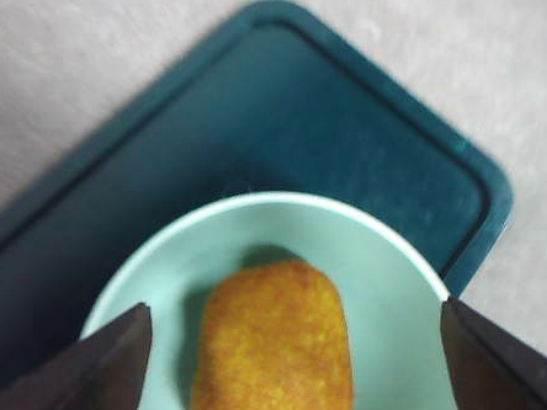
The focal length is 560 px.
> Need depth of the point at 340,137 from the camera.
0.260 m
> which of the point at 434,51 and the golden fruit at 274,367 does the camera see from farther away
the point at 434,51
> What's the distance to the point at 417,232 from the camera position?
0.250 m
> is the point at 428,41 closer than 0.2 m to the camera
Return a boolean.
false
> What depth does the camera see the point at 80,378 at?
0.093 m
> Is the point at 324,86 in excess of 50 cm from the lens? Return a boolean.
false
